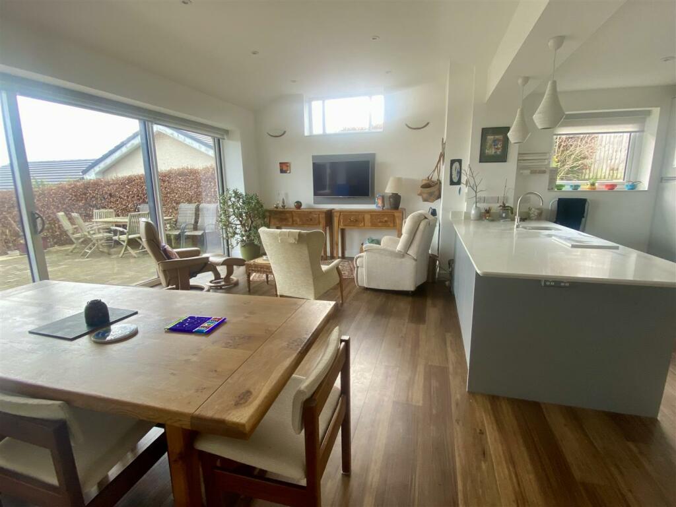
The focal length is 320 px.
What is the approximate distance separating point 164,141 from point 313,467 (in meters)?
4.38

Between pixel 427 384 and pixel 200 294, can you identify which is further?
pixel 427 384

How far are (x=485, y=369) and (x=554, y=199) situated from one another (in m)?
3.47

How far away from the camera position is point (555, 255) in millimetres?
1925

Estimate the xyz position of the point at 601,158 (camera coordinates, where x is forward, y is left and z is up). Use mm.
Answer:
(4320, -3545, 1286)

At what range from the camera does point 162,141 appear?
4.11 meters

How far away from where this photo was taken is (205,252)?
516 cm

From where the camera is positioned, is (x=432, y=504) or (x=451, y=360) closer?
(x=432, y=504)

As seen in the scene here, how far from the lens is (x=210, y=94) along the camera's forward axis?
14.8 feet

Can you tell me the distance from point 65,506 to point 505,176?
4425mm

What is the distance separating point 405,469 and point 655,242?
4.83 m

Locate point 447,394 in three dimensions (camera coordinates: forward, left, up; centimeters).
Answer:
(194, -66, -85)

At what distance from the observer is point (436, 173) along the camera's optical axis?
4.95m

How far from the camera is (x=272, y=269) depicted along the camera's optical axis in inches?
127

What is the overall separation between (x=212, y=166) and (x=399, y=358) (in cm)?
439

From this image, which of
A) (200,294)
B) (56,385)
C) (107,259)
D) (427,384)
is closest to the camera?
(56,385)

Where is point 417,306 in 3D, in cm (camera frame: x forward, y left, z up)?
(338, -84, -56)

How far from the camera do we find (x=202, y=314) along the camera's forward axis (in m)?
1.37

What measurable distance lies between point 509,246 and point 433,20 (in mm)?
2175

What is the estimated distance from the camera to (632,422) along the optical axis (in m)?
1.69

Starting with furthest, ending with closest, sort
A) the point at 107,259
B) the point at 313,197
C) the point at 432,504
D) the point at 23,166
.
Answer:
the point at 313,197 → the point at 107,259 → the point at 23,166 → the point at 432,504

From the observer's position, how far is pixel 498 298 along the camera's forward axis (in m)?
1.78

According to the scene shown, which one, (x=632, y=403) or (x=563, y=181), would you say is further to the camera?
(x=563, y=181)
